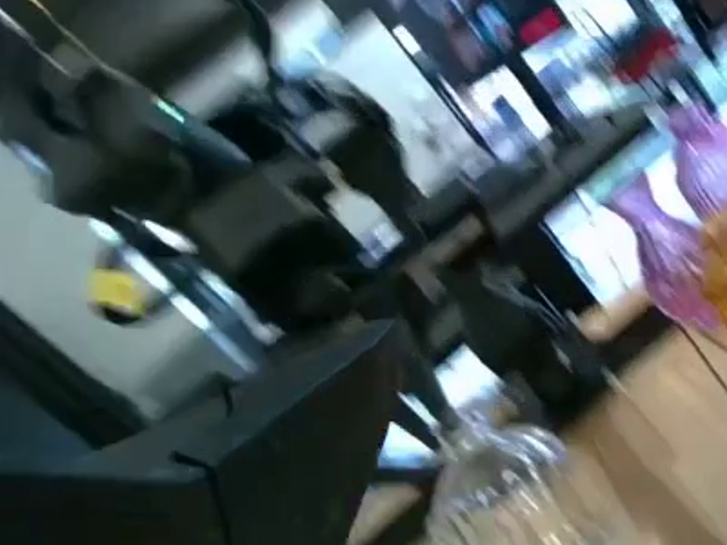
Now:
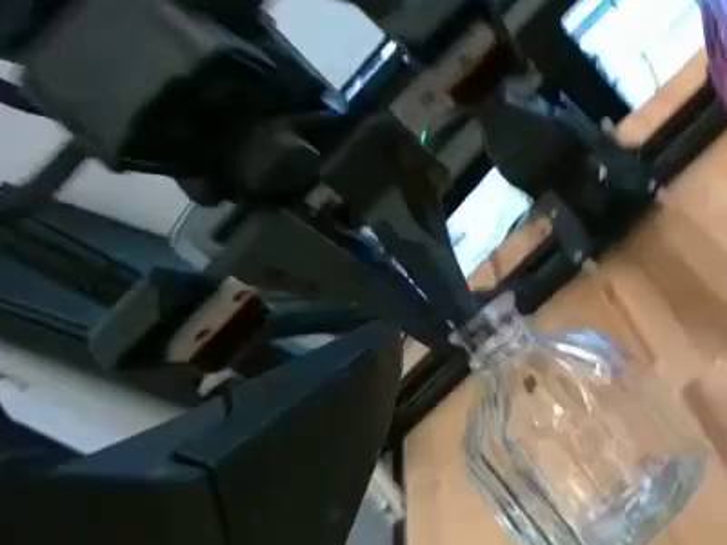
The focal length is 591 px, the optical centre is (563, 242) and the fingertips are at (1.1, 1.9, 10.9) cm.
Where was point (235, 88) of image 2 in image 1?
[308, 243]
